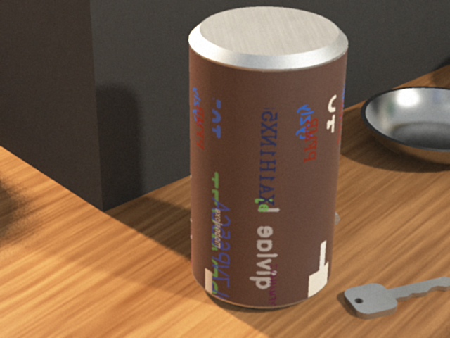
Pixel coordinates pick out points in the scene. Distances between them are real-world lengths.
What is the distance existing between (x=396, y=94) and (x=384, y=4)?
60mm

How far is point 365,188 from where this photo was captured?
523 millimetres

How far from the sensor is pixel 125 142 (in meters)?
0.491

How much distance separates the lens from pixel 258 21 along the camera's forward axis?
40.1 centimetres

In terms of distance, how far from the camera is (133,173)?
0.503 metres

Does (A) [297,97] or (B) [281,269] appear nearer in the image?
(A) [297,97]

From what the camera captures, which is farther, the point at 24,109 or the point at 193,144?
the point at 24,109

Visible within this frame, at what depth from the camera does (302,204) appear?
15.67 inches

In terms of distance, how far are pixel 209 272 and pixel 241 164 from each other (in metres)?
0.062

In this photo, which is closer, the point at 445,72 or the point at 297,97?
the point at 297,97

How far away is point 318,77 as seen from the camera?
0.373 metres

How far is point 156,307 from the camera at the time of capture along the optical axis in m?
0.426

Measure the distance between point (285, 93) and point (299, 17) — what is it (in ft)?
0.166

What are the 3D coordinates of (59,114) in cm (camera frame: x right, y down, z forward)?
(-8.7, -2.9, 49.9)

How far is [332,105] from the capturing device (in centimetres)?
38.6

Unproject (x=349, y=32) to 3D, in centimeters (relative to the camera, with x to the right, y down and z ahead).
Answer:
(7.7, -8.5, 58.8)

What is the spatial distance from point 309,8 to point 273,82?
19.7 cm
